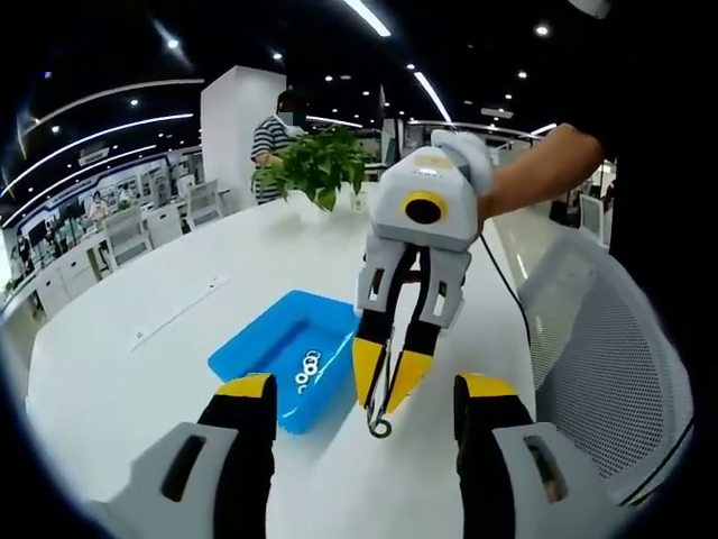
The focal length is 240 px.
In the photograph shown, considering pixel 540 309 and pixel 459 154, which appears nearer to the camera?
pixel 459 154

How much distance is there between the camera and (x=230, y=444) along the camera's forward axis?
48 millimetres

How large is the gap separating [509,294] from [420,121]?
6407 mm

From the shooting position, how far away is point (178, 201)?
207.5 cm

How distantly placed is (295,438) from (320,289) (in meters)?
0.279

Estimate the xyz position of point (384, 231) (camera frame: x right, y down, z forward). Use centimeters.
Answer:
(1.5, -2.9, 17.5)

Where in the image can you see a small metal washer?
[380,428]

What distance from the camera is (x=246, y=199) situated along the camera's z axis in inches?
107.35

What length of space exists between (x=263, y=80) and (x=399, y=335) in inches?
155.91

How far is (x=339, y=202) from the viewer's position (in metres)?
1.119

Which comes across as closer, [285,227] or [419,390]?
[419,390]

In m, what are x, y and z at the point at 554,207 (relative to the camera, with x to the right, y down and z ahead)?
(4.046, -1.352, 3.700)

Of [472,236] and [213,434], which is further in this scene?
[472,236]

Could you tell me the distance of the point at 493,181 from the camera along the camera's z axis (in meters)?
0.139

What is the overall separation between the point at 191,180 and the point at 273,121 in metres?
2.324

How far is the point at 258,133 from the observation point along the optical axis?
1.336m

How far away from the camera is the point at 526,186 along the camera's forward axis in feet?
0.691

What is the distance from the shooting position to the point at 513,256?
2.389m
